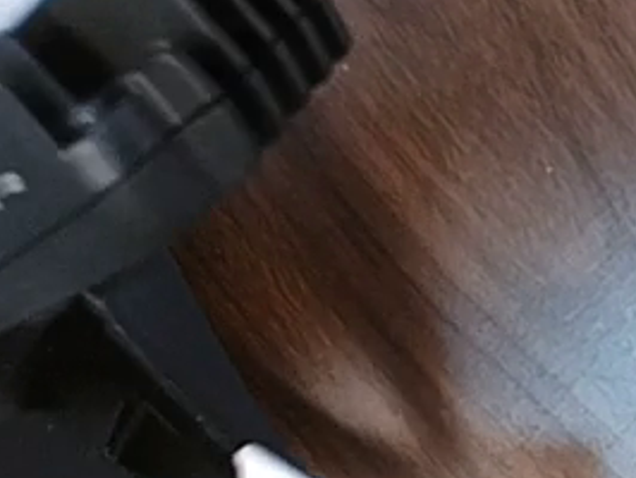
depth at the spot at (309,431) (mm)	197
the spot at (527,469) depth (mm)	182
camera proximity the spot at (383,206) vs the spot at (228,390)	spot at (228,390)
